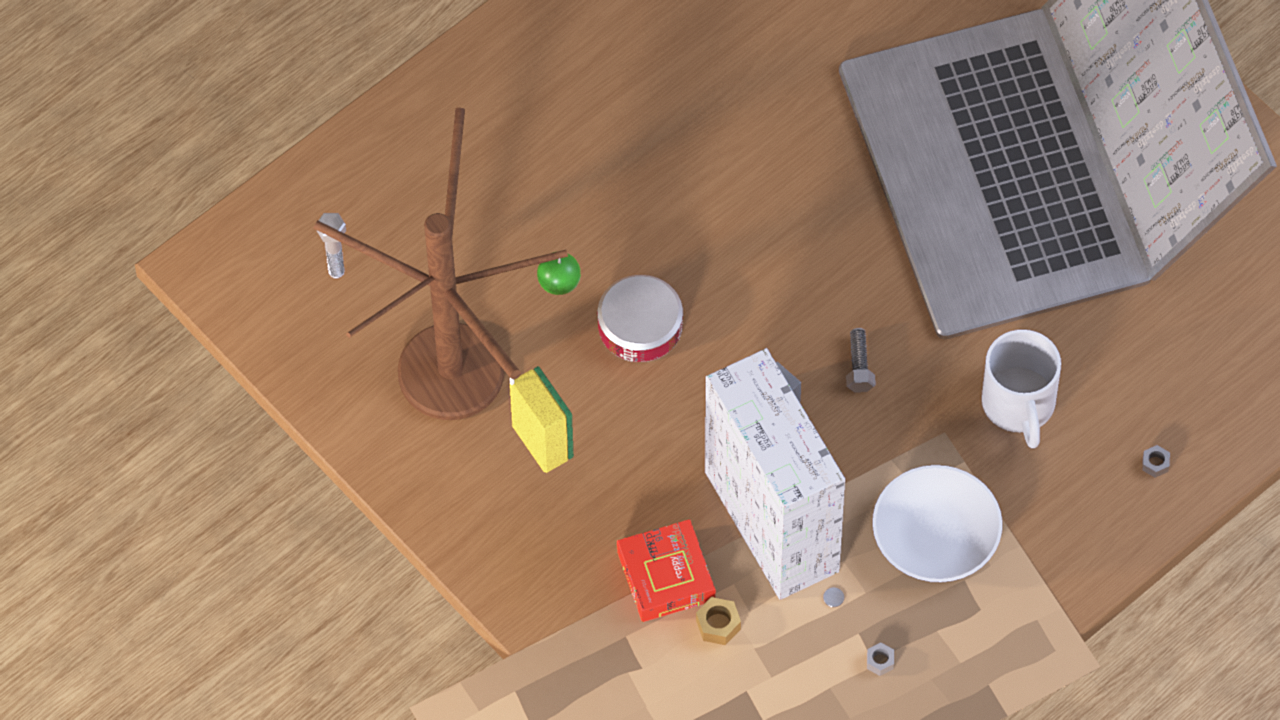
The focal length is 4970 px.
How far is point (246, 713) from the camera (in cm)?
561.4
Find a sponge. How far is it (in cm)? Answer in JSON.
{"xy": [542, 419], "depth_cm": 472.4}
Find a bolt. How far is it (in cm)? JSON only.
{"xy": [859, 363], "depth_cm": 495.7}
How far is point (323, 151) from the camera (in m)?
5.098
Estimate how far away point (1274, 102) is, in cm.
597.3
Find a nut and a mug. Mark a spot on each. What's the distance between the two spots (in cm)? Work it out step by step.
Nut: at (882, 651), depth ~ 482.3 cm
Mug: at (1021, 382), depth ~ 496.3 cm
Difference across the image ~ 29.8 cm
Depth difference = 496.3 - 482.3 = 14.0 cm
Straight-line distance = sqrt(difference across the image**2 + depth difference**2) = sqrt(29.8**2 + 14.0**2) = 32.9 cm
